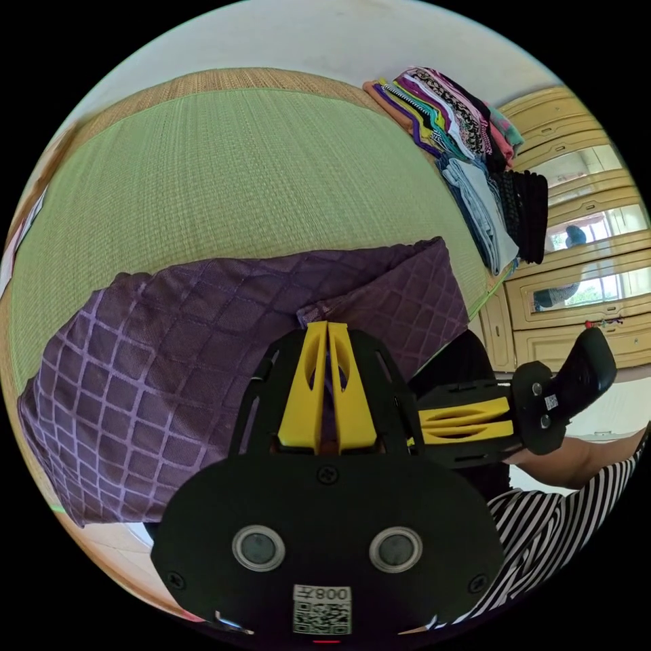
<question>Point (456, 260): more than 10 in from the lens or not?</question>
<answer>yes</answer>
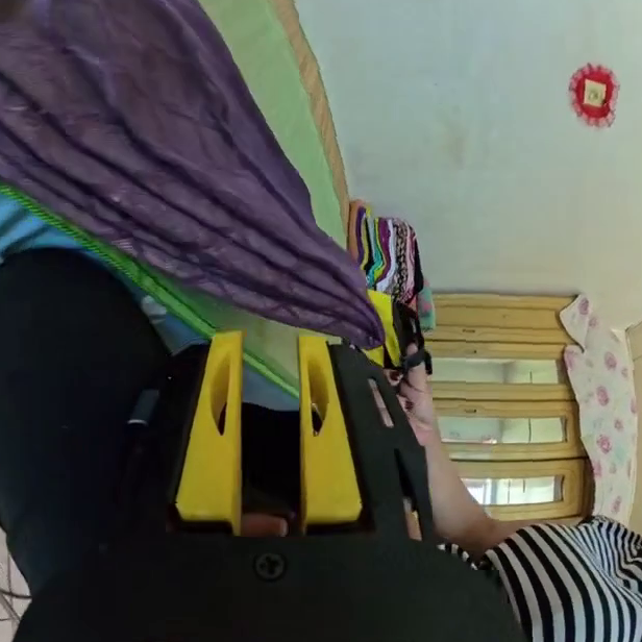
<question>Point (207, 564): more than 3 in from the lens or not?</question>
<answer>no</answer>
